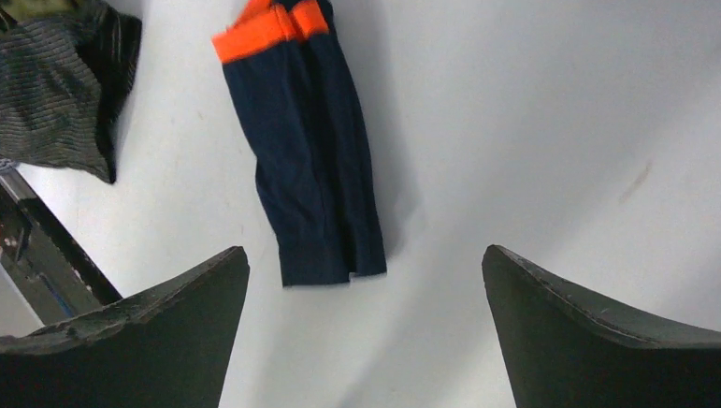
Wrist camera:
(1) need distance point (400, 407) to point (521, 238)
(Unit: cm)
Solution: 16.0 centimetres
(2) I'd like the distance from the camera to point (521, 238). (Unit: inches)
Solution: 9.7 inches
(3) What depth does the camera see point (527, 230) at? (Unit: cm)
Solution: 24.4 centimetres
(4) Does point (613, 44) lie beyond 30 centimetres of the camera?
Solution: no
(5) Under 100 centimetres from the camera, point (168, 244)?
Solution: yes
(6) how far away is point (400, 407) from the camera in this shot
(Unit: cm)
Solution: 30.2 centimetres
